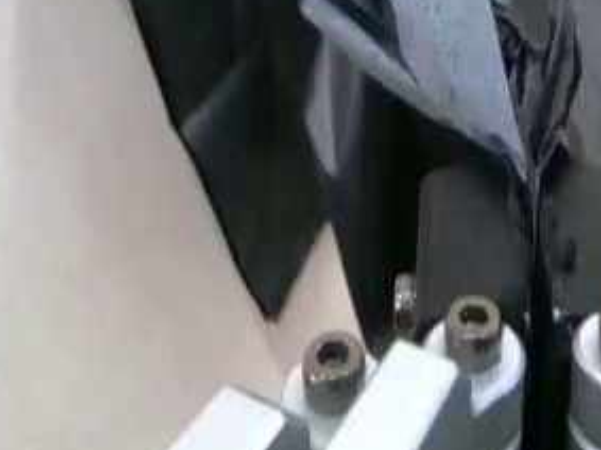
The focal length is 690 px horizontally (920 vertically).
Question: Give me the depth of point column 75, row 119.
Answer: around 447 mm

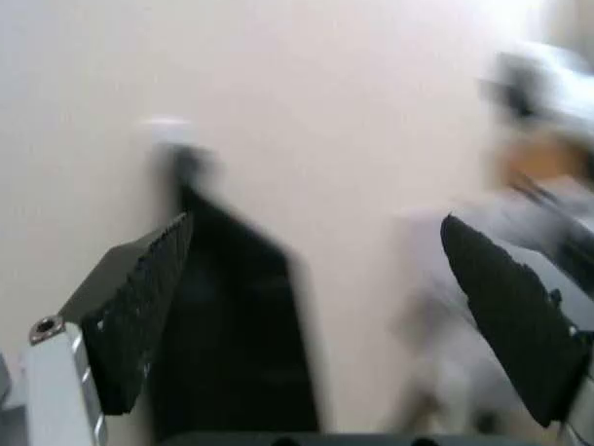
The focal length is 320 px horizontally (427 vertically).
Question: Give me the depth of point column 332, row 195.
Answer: around 582 mm

